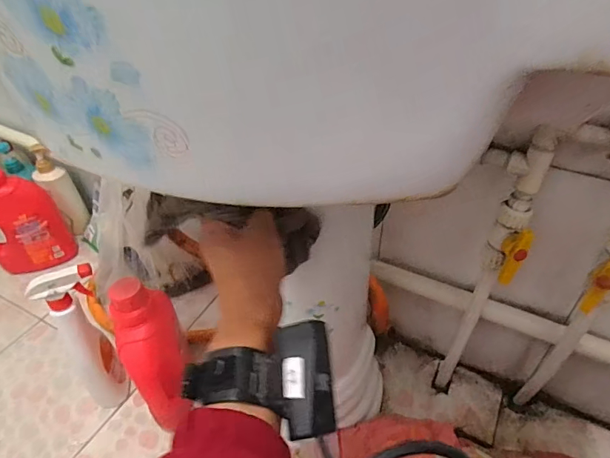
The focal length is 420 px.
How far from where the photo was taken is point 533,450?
2.227 ft

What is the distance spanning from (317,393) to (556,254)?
486 millimetres

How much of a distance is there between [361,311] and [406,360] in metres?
0.261

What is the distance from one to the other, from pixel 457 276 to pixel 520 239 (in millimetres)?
152

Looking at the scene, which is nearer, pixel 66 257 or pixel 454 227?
pixel 454 227

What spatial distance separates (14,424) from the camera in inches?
29.16

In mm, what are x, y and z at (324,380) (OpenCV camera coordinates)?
(13, 98, 272)

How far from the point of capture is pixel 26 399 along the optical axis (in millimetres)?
774

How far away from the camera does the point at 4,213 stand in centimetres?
92.5

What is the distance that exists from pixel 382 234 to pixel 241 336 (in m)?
0.448

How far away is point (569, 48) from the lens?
0.147 meters

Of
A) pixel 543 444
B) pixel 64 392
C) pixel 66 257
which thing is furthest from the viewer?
pixel 66 257

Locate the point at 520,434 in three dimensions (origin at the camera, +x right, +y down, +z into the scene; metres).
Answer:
(0.362, 0.345, 0.701)

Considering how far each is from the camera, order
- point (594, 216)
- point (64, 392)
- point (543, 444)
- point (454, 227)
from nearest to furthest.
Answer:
point (594, 216)
point (454, 227)
point (543, 444)
point (64, 392)

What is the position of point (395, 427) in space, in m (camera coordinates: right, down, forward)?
(0.136, 0.297, 0.627)

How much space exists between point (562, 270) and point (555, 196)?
117 millimetres

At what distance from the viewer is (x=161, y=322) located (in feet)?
2.134

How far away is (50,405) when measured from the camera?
0.765 meters

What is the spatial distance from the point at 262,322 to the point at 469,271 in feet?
1.401

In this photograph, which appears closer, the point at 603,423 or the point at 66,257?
the point at 603,423

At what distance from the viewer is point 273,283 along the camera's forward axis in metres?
0.322

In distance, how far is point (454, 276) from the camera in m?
0.646

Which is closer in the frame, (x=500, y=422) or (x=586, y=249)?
(x=586, y=249)
